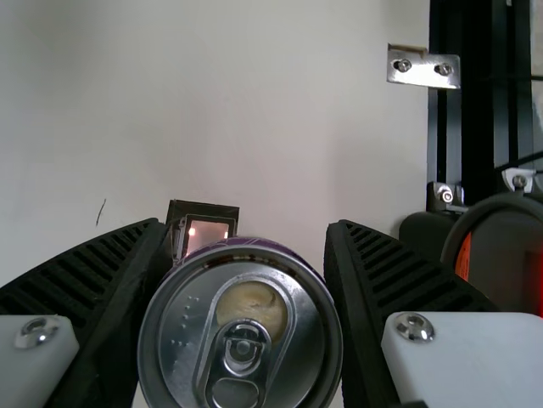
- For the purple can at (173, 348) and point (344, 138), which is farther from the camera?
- point (344, 138)
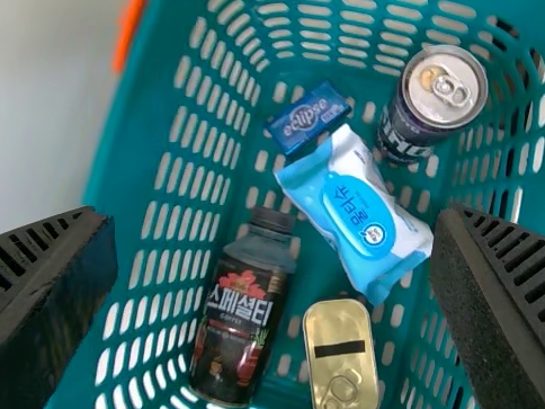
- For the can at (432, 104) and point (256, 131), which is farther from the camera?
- point (256, 131)
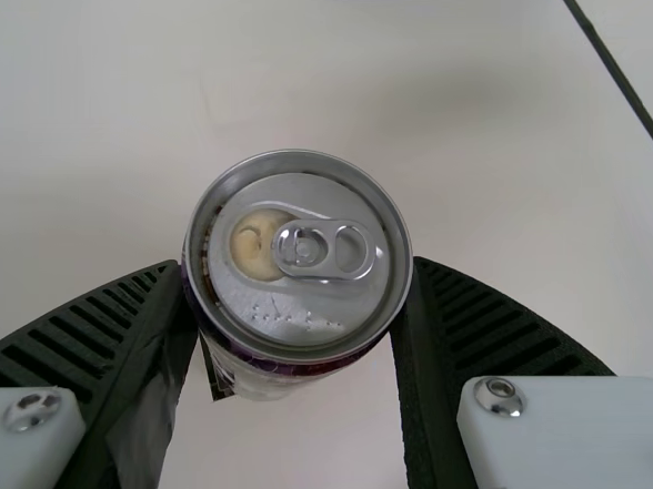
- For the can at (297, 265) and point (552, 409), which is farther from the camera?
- the can at (297, 265)
